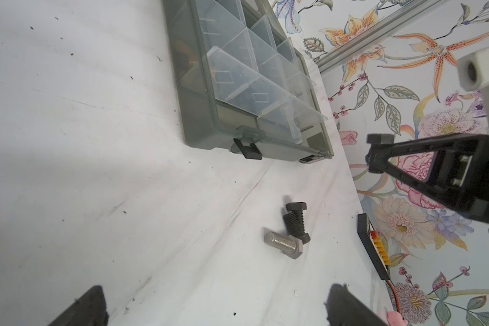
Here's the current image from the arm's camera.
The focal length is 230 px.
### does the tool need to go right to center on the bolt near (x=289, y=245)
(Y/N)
Y.

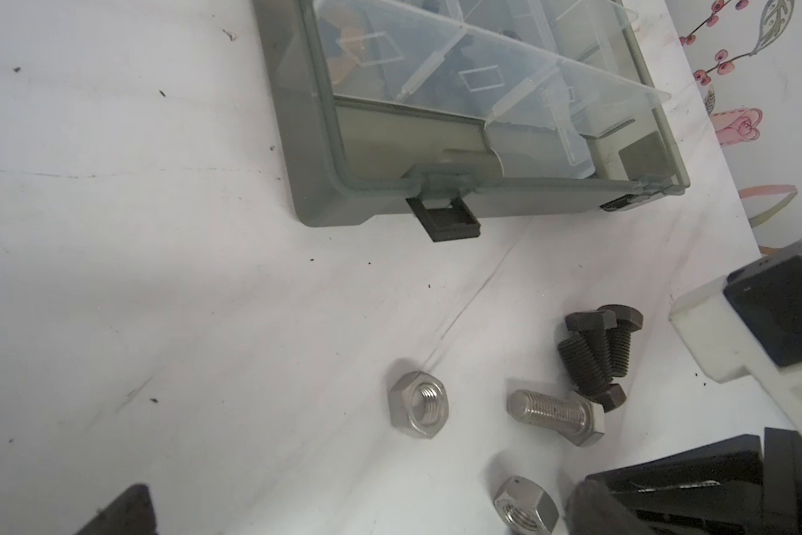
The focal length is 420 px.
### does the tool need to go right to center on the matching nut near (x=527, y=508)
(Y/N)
Y.

